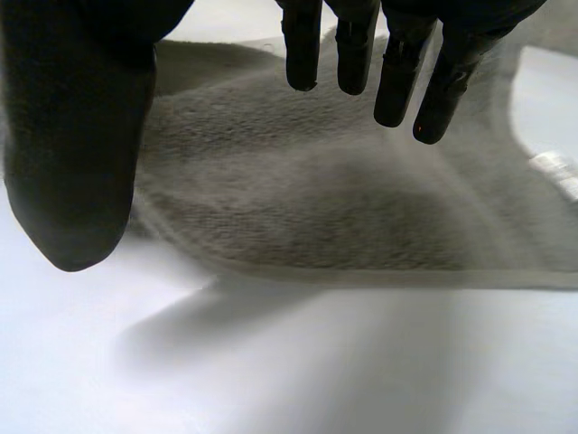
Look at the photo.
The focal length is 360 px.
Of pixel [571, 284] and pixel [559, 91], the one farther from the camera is pixel [559, 91].
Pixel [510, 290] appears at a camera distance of 26.2 cm.
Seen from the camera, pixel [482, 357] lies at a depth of 23.6 cm.
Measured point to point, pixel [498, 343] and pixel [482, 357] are 1.7 cm apart.
